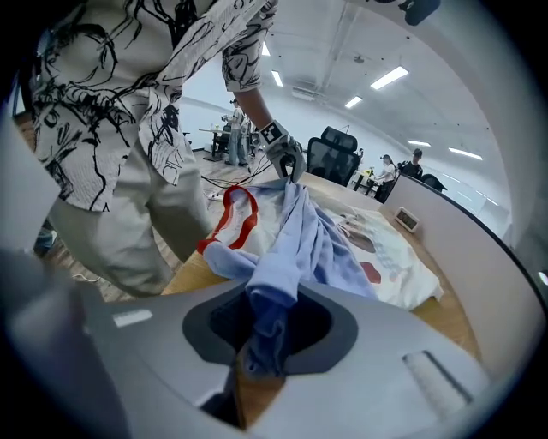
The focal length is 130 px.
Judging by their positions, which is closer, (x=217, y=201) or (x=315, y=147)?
(x=315, y=147)

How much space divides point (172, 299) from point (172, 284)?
9.3cm

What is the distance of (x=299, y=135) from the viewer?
4.686 m

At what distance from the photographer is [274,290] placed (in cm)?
8.2

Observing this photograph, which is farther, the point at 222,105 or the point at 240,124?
the point at 222,105

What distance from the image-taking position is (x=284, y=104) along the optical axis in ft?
14.284

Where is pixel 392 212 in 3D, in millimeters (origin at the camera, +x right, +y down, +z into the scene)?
(748, -6, 651)

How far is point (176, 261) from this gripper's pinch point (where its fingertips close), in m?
1.195

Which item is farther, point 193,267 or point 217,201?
point 217,201

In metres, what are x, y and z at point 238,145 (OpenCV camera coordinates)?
(-0.872, -1.661, 2.906)

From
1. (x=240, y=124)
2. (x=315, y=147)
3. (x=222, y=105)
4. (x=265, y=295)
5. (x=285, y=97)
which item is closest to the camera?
(x=265, y=295)

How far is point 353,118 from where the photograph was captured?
393.6 centimetres

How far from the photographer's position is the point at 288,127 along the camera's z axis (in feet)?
15.284

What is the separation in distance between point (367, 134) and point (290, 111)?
10.538 feet

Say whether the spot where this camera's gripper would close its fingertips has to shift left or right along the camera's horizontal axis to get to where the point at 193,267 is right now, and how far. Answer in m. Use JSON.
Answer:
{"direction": "left", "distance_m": 0.095}

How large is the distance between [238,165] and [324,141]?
2.480m

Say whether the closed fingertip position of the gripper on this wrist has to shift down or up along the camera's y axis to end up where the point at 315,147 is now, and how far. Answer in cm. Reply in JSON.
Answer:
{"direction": "up", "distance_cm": 66.0}

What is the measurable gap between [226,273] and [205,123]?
4473 mm

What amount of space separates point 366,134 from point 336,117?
136.3 cm

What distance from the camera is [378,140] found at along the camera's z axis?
153.83 inches

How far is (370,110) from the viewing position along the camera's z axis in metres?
3.408

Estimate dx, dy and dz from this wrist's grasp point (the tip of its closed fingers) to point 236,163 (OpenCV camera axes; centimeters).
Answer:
(-90.7, -127.5, 289.0)

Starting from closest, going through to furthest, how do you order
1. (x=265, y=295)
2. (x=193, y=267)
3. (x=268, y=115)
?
(x=265, y=295) < (x=193, y=267) < (x=268, y=115)

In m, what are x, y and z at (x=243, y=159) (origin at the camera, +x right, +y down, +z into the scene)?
(-0.758, -1.347, 3.043)

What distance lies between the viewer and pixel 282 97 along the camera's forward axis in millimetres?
4259

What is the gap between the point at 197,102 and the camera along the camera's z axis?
251.0 cm
